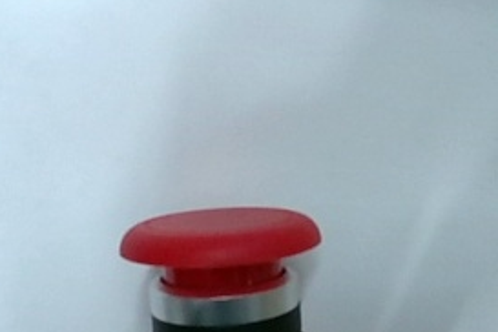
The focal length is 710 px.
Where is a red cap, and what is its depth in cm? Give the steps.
Pixel: (221, 247)
Edge pixels: (123, 256), (310, 249)
Apparent size = sqrt((310 - 123)**2 + (256 - 249)**2) = 187 px
True size ~ 3.8 cm
Distance = focal length * true size / apparent size = 710 * 3.8 / 187 = 14.4 cm
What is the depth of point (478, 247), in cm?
19.7
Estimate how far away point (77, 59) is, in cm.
18.4
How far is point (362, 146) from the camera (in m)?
0.191
